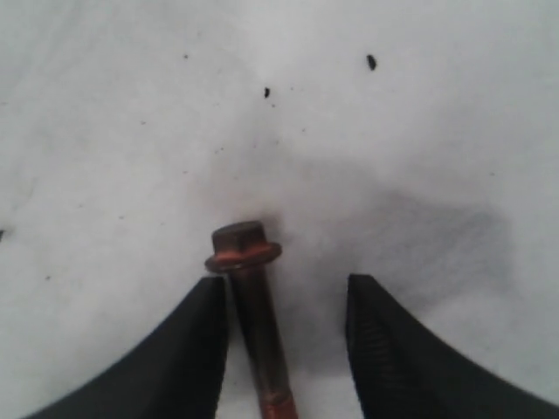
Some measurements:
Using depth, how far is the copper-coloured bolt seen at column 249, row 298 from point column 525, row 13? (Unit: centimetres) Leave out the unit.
11.1
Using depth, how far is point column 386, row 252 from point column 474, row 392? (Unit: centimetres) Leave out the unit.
6.2
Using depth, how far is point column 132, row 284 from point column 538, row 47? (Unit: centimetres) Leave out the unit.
13.4
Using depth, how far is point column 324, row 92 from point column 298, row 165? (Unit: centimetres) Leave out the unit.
2.2
